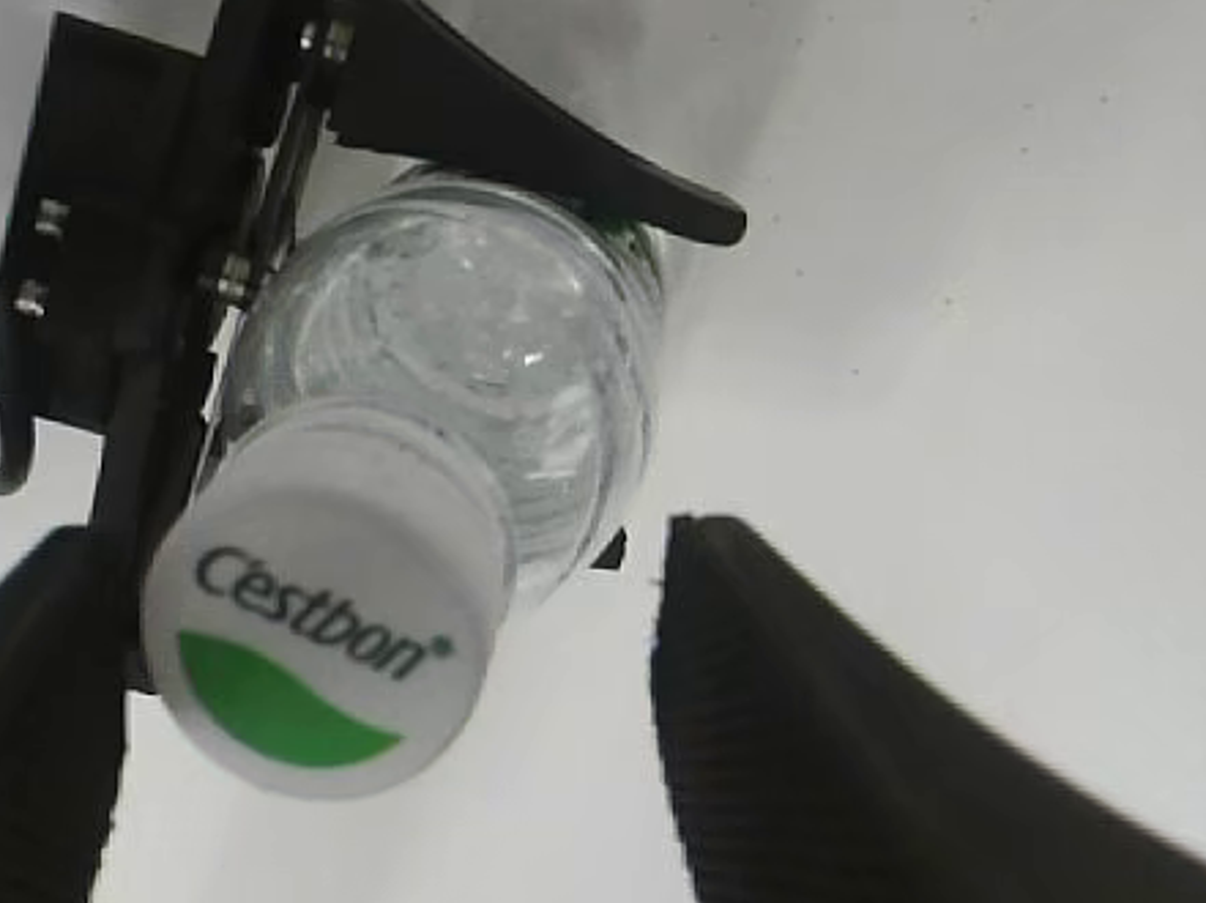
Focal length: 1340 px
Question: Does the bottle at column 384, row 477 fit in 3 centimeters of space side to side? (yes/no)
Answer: No

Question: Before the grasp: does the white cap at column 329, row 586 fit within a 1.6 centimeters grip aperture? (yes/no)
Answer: No

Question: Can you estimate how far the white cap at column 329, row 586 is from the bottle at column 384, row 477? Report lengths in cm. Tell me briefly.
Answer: About 1.0 centimeters, straight-line.

